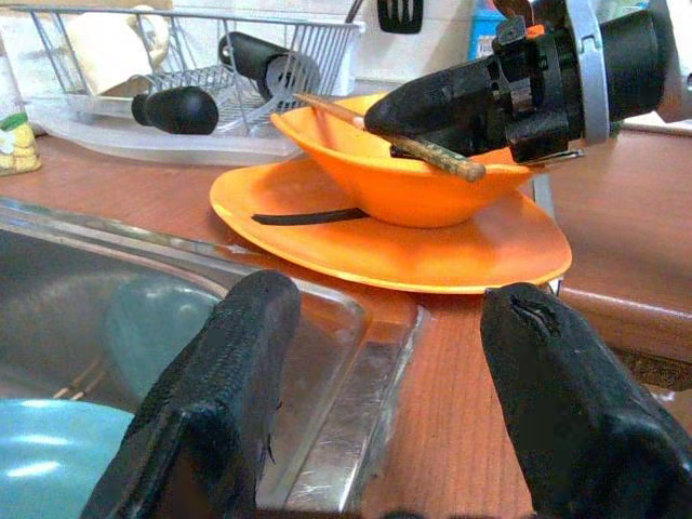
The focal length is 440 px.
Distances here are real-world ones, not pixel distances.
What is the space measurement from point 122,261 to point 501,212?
25.1 centimetres

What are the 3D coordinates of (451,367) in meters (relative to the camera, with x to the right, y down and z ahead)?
(0.045, 0.047, 0.192)

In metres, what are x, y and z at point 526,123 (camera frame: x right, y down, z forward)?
(0.083, -0.063, 0.203)

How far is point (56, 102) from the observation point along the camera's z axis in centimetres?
47.7

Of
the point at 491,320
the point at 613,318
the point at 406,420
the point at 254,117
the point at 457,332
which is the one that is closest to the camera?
the point at 491,320

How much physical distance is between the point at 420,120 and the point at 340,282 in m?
0.09

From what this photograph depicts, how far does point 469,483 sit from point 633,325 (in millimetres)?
167

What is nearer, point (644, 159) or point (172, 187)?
point (172, 187)

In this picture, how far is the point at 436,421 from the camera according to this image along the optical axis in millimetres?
165

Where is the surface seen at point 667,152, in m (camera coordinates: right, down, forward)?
(0.383, -0.128, 0.522)

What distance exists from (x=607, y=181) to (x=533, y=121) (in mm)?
281

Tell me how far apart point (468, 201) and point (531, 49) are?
80 millimetres

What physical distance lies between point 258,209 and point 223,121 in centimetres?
19.5

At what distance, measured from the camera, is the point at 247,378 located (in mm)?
66

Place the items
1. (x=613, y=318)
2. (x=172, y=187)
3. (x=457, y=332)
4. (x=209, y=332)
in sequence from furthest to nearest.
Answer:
1. (x=172, y=187)
2. (x=613, y=318)
3. (x=457, y=332)
4. (x=209, y=332)

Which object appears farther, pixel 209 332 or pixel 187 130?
pixel 187 130

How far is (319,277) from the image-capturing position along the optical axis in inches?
9.22

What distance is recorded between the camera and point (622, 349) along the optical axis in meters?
0.26

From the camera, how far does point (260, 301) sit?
8.4 centimetres

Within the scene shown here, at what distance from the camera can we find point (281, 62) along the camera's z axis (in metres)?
0.52

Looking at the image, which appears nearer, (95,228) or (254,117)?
(95,228)

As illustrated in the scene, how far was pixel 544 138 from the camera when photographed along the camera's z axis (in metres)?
0.20

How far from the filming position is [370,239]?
0.27m
